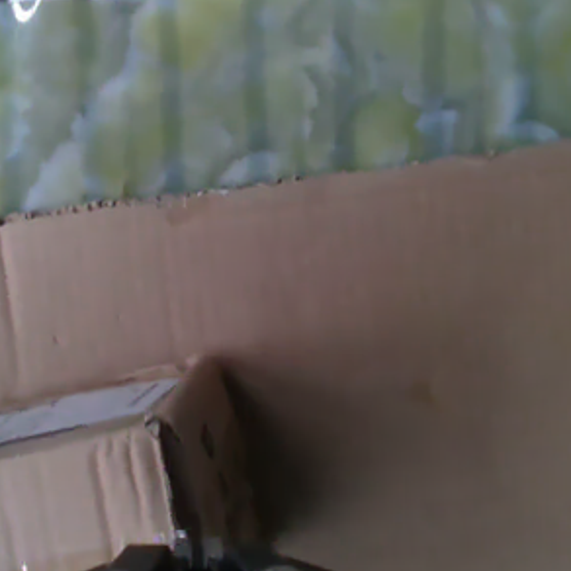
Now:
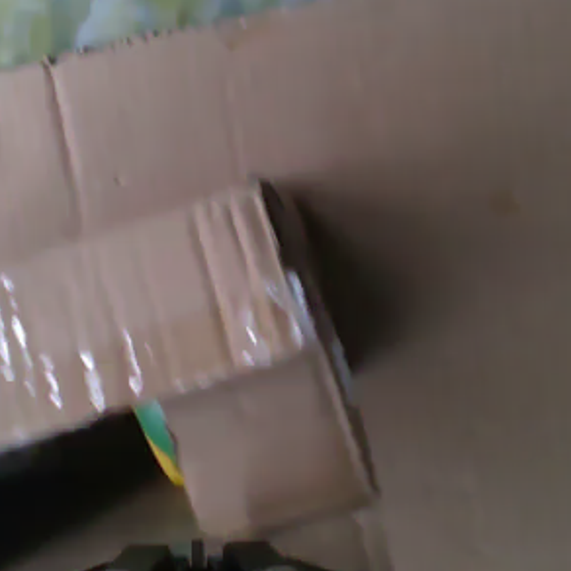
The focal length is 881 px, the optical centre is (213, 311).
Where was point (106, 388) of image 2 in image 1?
out of view
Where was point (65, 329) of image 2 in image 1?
out of view
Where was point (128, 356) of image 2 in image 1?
out of view
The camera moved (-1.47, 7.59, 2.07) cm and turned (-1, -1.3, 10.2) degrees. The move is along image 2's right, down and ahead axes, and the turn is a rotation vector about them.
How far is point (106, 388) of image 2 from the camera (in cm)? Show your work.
Match in image 1: out of view, so can't triangulate
Estimated depth ≈ 24.2 cm
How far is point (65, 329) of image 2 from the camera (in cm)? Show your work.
Match in image 1: out of view, so can't triangulate
Estimated depth ≈ 25.0 cm
